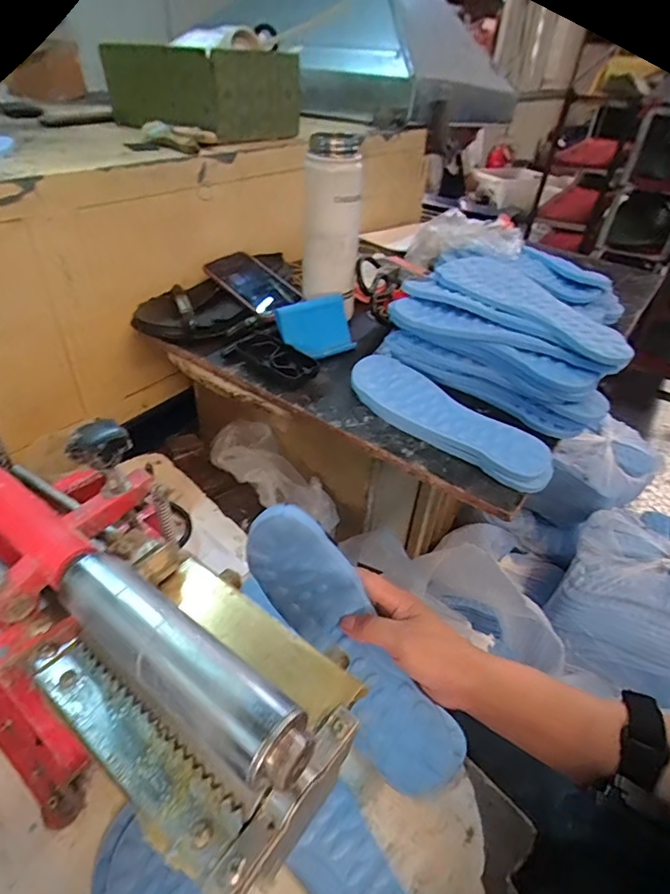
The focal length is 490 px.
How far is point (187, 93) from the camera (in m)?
0.787
